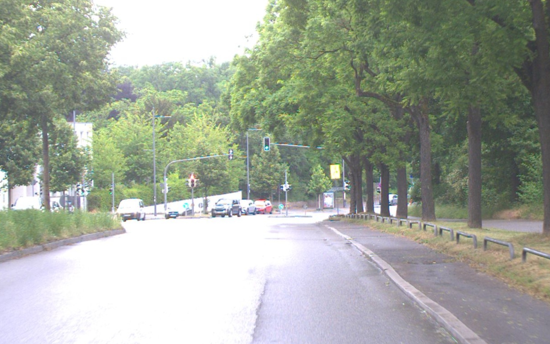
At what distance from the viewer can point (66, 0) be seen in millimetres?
41289

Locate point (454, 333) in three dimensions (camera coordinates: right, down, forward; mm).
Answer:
(1638, 1461, 14142)

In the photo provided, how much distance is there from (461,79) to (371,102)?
107 feet

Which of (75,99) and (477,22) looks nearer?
(477,22)

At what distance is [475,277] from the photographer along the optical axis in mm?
21596

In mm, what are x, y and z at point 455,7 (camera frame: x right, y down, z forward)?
(2985, -2693, 25709)

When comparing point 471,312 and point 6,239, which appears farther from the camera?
point 6,239

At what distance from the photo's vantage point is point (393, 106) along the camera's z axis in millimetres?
60537

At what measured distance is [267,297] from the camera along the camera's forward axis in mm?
18423

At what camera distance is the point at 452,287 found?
65.4 ft

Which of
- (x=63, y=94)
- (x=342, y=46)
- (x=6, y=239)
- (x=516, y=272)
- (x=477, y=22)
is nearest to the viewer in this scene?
(x=516, y=272)

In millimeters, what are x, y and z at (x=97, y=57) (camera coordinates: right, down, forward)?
(-3867, -2474, 33845)

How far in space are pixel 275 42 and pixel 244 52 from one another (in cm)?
175

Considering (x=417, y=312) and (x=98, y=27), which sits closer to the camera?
(x=417, y=312)

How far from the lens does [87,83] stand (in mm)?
35141

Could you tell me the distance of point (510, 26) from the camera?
83.1ft

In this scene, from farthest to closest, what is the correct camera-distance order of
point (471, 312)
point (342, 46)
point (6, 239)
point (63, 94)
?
point (342, 46)
point (63, 94)
point (6, 239)
point (471, 312)

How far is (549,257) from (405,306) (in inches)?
193

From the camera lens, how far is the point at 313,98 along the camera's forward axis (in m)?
58.6

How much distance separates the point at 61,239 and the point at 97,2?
524 cm

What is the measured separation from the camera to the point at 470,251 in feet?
90.3

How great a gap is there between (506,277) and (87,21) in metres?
15.2

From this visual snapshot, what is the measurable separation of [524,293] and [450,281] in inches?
95.3
